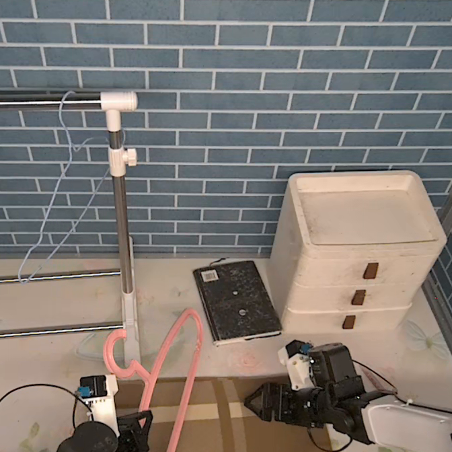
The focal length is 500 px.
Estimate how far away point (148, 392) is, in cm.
81.2
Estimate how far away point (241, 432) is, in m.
0.908
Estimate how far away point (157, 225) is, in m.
1.203
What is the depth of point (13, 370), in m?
1.029
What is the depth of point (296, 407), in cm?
83.4
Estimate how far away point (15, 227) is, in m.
1.200
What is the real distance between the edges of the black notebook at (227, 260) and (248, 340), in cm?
21.8
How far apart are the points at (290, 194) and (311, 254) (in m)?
0.144
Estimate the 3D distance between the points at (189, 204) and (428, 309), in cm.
60.6
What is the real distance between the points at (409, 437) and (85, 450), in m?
0.393
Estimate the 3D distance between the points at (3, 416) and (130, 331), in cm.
30.0
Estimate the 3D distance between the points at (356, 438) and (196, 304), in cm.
51.3
